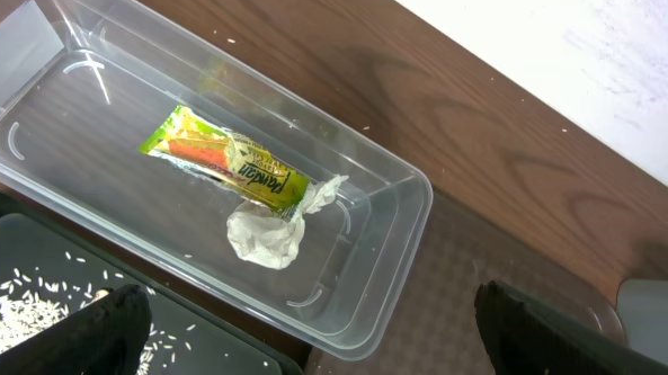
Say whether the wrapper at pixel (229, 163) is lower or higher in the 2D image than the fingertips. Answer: Higher.
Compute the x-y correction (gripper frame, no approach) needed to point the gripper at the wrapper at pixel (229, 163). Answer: 0.065 metres left and 0.052 metres down.
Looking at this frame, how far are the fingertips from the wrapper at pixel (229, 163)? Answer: About 0.215 metres.
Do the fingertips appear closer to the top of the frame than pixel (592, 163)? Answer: No.
